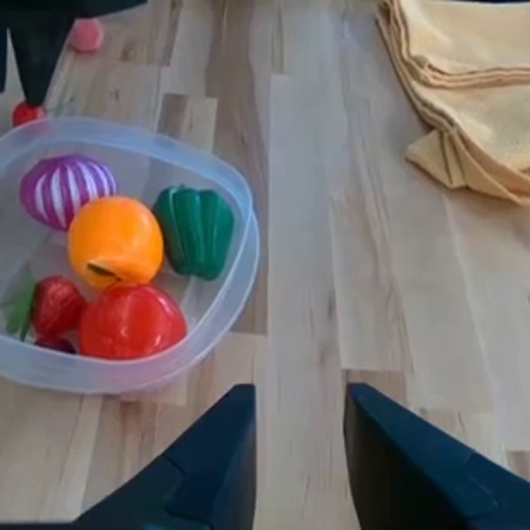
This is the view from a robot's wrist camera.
I'd like to know which is nearer the camera: the small red berry at pixel (24, 114) or the green pepper at pixel (193, 212).
[1] the small red berry
[2] the green pepper
2
What's the red tomato at pixel (135, 324)'s width?
[1] 33 millimeters
[2] 14 millimeters
[3] 21 millimeters
[4] 52 millimeters
4
Work out how far the red tomato at pixel (135, 324) is from the camera's viewpoint.
[1] 544 millimeters
[2] 277 millimeters
2
